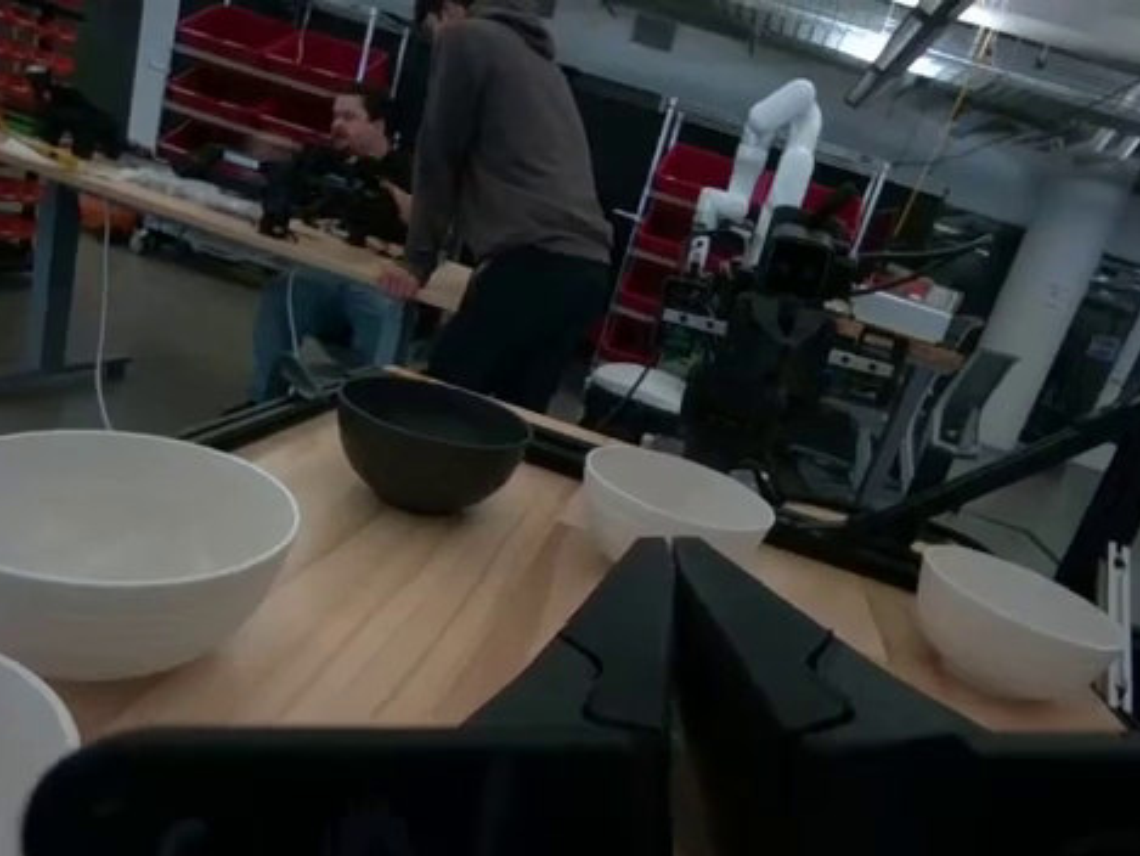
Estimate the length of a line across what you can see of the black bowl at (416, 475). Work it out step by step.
Actual size ≈ 13.1 cm
Edges: (342, 434), (519, 463)
Size in the image = sqrt((519 - 342)^2 + (463 - 434)^2) = 179 px
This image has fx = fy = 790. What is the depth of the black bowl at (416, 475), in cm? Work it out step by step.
Distance from the camera = focal length * actual size / size in the image = 790 * 13.1 / 179 = 57.8 cm
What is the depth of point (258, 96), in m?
5.248
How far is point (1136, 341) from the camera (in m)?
5.185
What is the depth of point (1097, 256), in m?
5.096
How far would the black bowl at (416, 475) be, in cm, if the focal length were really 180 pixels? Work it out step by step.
Distance from the camera = focal length * actual size / size in the image = 180 * 13.1 / 179 = 13.2 cm
